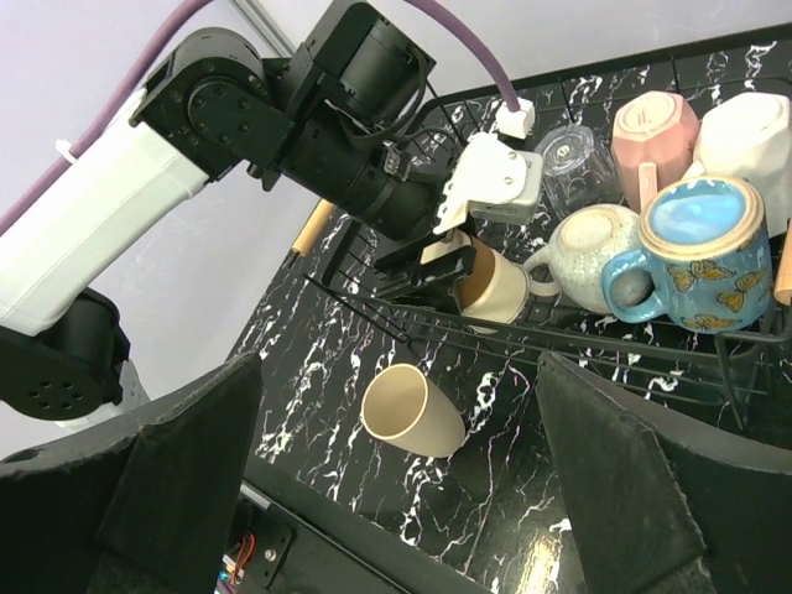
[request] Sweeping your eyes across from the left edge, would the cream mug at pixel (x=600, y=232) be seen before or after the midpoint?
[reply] After
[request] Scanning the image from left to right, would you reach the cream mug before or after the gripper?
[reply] After
